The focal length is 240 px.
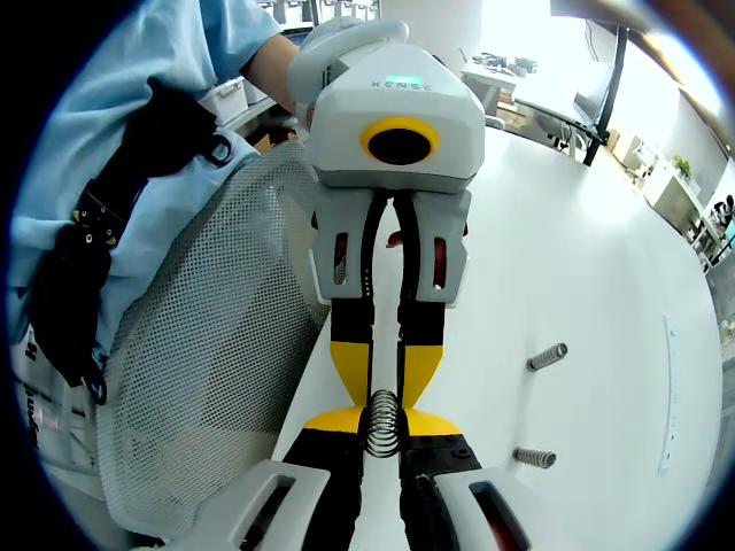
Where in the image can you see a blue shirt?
[138, 69]

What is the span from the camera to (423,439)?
0.079 m

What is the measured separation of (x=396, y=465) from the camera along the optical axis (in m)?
0.181

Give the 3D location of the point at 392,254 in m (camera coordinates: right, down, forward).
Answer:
(0.016, -0.047, 0.292)

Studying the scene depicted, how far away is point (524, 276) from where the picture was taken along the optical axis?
267mm

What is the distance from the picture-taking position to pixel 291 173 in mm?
224

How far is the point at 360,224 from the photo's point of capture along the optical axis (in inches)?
4.69

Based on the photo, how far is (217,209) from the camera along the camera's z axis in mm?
179

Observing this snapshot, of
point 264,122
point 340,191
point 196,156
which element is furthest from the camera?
point 264,122

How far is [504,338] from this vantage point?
9.17 inches

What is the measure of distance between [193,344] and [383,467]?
20.6cm

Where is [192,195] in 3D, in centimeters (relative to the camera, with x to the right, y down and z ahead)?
(-15.0, -7.8, 14.2)

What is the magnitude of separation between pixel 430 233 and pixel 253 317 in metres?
0.201

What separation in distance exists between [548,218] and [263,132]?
1.732 m

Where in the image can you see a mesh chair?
[207, 379]

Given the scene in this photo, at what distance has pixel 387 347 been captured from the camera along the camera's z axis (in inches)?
9.36

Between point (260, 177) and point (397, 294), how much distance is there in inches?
7.57

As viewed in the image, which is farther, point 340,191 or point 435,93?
point 340,191

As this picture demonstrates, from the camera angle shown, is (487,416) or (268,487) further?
(487,416)
